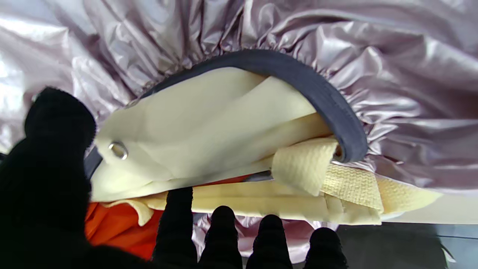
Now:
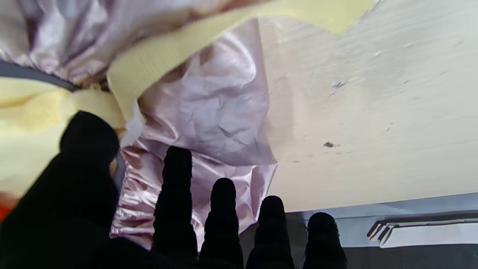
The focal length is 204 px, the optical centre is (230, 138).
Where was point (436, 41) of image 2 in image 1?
out of view
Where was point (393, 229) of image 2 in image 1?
out of view
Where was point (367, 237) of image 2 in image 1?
out of view
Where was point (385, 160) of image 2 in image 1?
out of view
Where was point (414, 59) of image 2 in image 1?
out of view
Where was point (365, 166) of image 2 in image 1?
out of view
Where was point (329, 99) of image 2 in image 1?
out of view
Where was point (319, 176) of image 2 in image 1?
out of view
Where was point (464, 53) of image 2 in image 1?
out of view
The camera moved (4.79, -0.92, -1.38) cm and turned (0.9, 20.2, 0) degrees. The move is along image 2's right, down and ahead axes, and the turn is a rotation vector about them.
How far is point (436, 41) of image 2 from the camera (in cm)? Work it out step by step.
Match in image 1: out of view, so can't triangulate
Depth ≈ 14.2 cm
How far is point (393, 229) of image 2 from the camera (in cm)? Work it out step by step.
Match in image 1: out of view, so can't triangulate
Depth ≈ 39.6 cm
